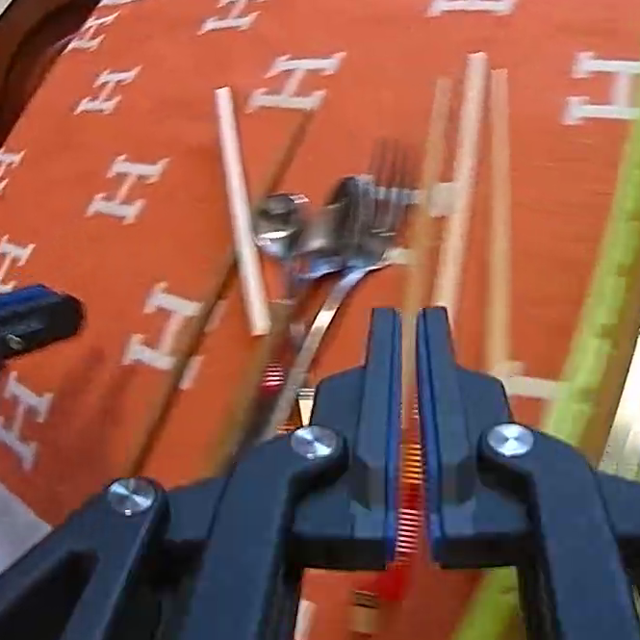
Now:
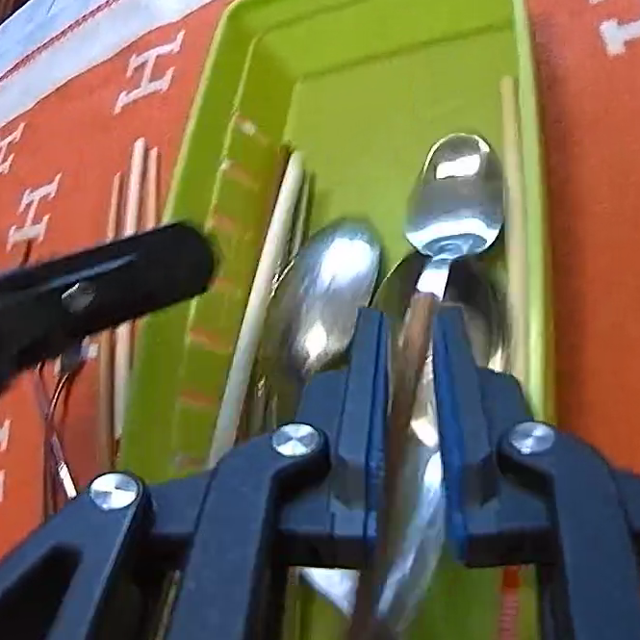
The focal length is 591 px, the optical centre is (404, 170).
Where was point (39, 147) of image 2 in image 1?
[302, 17]
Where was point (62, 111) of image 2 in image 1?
out of view
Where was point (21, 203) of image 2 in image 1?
[273, 67]
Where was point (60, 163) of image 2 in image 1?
[340, 42]
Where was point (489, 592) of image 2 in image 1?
out of view
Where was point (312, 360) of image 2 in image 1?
out of view
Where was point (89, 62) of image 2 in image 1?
out of view
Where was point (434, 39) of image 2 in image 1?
out of view
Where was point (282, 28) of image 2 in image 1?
out of view
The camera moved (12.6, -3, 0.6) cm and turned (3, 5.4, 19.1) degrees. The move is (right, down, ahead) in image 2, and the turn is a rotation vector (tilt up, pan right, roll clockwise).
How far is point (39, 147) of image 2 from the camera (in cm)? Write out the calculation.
Match in image 1: (302, 17)
Lens distortion: too large to triangulate
Estimated depth ≈ 34.5 cm
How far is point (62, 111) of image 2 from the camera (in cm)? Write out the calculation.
Match in image 1: out of view, so can't triangulate
Estimated depth ≈ 35.1 cm
